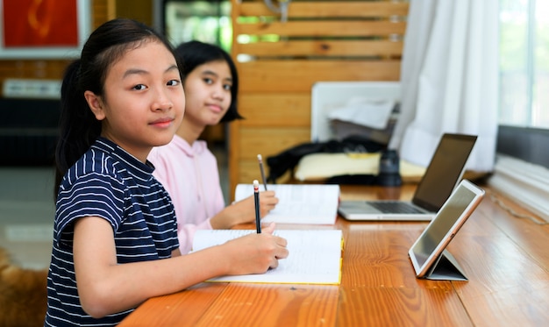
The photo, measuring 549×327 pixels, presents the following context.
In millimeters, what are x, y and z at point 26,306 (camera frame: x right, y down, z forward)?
(-638, 368, 1688)

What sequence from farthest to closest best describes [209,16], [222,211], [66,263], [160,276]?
1. [209,16]
2. [222,211]
3. [66,263]
4. [160,276]

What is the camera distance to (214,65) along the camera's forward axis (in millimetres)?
1980

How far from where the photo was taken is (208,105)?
1957 millimetres

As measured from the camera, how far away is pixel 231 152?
3.38 m

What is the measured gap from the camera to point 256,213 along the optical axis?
105cm

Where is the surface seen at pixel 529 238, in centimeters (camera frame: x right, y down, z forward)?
(50, 15, 130)

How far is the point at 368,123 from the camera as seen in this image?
2922 millimetres

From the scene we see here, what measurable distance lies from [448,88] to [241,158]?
1357 millimetres

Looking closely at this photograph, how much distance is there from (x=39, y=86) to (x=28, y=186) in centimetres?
253

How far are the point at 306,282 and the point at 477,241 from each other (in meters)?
0.48

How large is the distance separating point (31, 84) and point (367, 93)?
5.93 m

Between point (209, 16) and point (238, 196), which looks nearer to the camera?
point (238, 196)

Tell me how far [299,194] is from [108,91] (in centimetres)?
71

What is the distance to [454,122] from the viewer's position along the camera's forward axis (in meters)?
2.32

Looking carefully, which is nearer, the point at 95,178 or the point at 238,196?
the point at 95,178

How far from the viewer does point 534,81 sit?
2.10 m

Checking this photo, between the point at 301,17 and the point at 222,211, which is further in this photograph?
the point at 301,17

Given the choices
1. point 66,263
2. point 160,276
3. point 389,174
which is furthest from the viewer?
point 389,174

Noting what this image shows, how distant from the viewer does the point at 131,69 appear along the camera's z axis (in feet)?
3.51

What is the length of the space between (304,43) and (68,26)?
540cm

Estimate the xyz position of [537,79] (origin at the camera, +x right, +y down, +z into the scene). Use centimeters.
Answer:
(83, -27, 206)

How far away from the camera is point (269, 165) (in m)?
2.63
